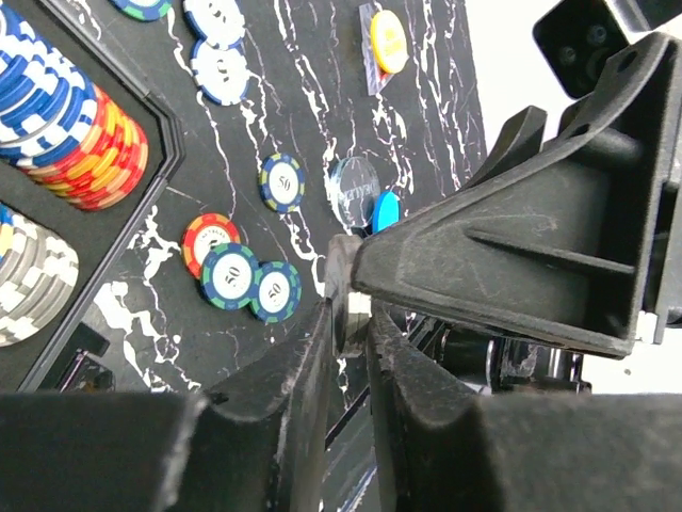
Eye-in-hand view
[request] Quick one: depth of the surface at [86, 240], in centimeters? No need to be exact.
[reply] About 17 centimetres
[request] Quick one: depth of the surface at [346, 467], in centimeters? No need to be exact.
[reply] About 38 centimetres
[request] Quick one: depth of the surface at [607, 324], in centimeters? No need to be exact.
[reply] About 13 centimetres
